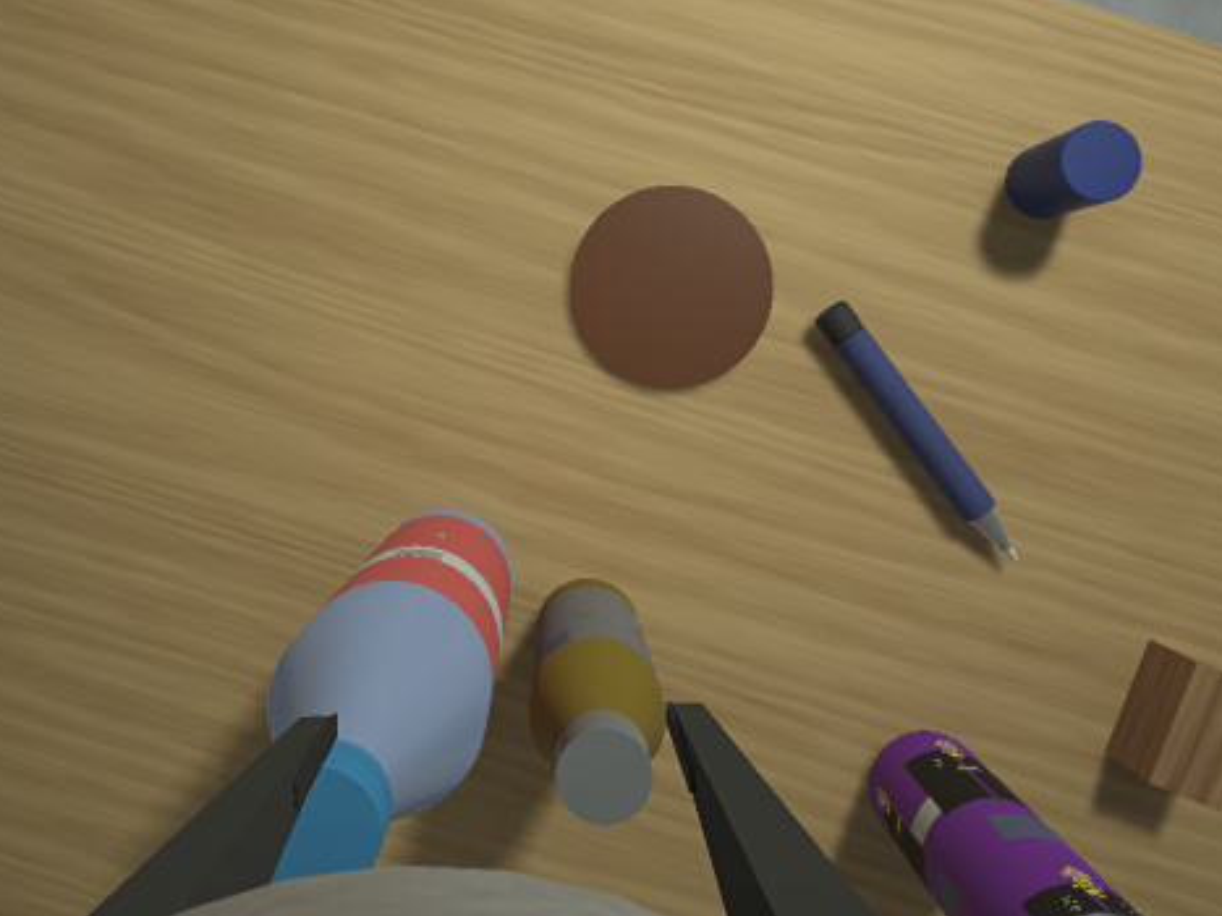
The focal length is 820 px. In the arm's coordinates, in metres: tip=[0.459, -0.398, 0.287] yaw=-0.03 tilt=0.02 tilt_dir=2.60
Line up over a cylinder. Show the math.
Cylinder: pixel (1074, 171)
Spot straight below the gripper: (534, 502)
Gap right in the picture ~ 0.234 m
Gap up in the picture ~ 0.140 m
Picture right, in the arm's axes = (cos(yaw), sin(yaw)) = (cos(-0.03), sin(-0.03)) = (1.000, -0.030)
Picture up, in the arm's axes = (-sin(yaw), cos(yaw)) = (0.030, 1.000)
Move = gap right * picture right + gap up * picture up = 0.234 * (1.000, -0.030) + 0.140 * (0.030, 1.000) = (0.238, 0.133) m
Goal = tip + move = (0.459, -0.398) + (0.238, 0.133) = (0.697, -0.265) m
Length of the move = sqrt(0.238**2 + 0.133**2) = 0.273 m
Already lined up (within 0.02 m)? 0.273 >= 0.02, so no
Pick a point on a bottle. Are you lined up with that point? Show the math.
Bottle: pixel (393, 684)
Spot straight below the gripper: (534, 502)
Gap right in the picture ~ -0.034 m
Gap up in the picture ~ -0.017 m
Picture right, in the arm's axes = (cos(yaw), sin(yaw)) = (cos(-0.03), sin(-0.03)) = (1.000, -0.030)
Picture up, in the arm's axes = (-sin(yaw), cos(yaw)) = (0.030, 1.000)
Move = gap right * picture right + gap up * picture up = -0.034 * (1.000, -0.030) + (-0.017) * (0.030, 1.000) = (-0.035, -0.016) m
Goal = tip + move = (0.459, -0.398) + (-0.035, -0.016) = (0.424, -0.414) m
Length of the move = sqrt((-0.035)**2 + (-0.016)**2) = 0.038 m
Lined up (within 0.02 m)? 0.038 >= 0.02, so no
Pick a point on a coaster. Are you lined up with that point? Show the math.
Coaster: pixel (671, 286)
Spot straight below the gripper: (534, 502)
Gap right in the picture ~ 0.068 m
Gap up in the picture ~ 0.100 m
Picture right, in the arm's axes = (cos(yaw), sin(yaw)) = (cos(-0.03), sin(-0.03)) = (1.000, -0.030)
Picture up, in the arm's axes = (-sin(yaw), cos(yaw)) = (0.030, 1.000)
Move = gap right * picture right + gap up * picture up = 0.068 * (1.000, -0.030) + 0.100 * (0.030, 1.000) = (0.071, 0.098) m
Goal = tip + move = (0.459, -0.398) + (0.071, 0.098) = (0.530, -0.300) m
Length of the move = sqrt(0.071**2 + 0.098**2) = 0.121 m
Lined up (within 0.02 m)? 0.121 >= 0.02, so no
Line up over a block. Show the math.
Block: pixel (1186, 723)
Spot straight below the gripper: (534, 502)
Gap right in the picture ~ 0.282 m
Gap up in the picture ~ -0.101 m
Picture right, in the arm's axes = (cos(yaw), sin(yaw)) = (cos(-0.03), sin(-0.03)) = (1.000, -0.030)
Picture up, in the arm's axes = (-sin(yaw), cos(yaw)) = (0.030, 1.000)
Move = gap right * picture right + gap up * picture up = 0.282 * (1.000, -0.030) + (-0.101) * (0.030, 1.000) = (0.279, -0.109) m
Goal = tip + move = (0.459, -0.398) + (0.279, -0.109) = (0.738, -0.507) m
Length of the move = sqrt(0.279**2 + (-0.109)**2) = 0.300 m
Already lined up (within 0.02 m)? 0.300 >= 0.02, so no
